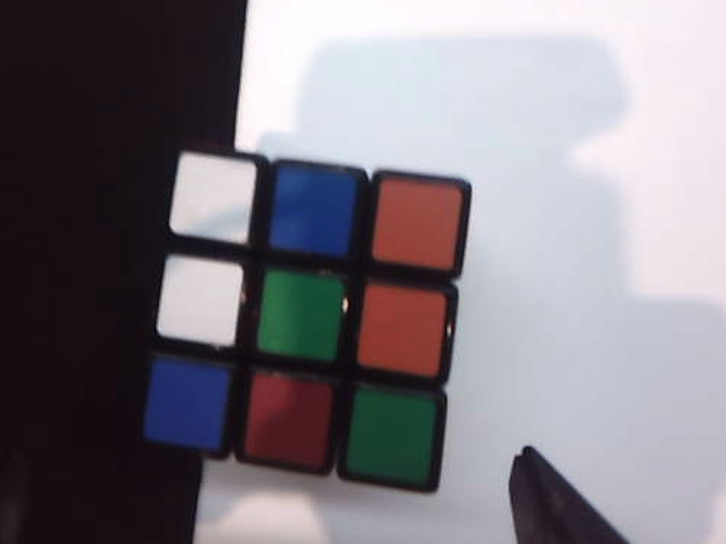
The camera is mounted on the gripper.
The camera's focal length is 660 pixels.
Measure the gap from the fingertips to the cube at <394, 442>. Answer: around 3.1 cm
